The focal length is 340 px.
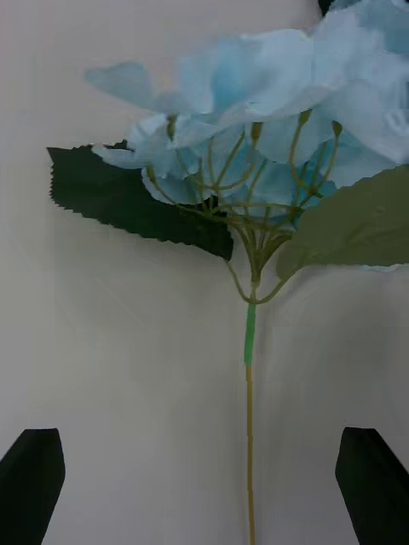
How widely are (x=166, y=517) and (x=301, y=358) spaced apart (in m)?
0.117

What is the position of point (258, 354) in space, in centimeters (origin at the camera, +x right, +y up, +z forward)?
(3.3, -4.8, 19.4)

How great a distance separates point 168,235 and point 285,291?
0.250 feet

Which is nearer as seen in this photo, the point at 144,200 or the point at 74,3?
the point at 144,200

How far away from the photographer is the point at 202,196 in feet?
0.563

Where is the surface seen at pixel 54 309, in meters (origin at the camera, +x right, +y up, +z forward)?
(-0.085, -0.021, 0.191)

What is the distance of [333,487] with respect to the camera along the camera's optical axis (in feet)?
0.625

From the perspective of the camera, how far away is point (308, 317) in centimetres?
19.7

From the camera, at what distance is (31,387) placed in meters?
0.187

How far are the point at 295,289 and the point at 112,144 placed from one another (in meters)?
0.140

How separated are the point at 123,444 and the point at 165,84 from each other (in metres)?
0.215

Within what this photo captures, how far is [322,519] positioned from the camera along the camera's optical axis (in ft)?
0.620

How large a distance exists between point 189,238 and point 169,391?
88 mm

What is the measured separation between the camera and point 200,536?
185 mm

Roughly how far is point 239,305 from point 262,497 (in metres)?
0.110

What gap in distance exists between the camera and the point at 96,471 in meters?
0.186

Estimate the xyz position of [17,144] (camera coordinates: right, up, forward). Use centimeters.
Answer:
(-11.0, 7.7, 19.7)

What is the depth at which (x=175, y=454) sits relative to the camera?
188 mm

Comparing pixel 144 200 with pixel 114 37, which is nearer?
pixel 144 200

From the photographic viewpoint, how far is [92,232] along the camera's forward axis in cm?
19.5
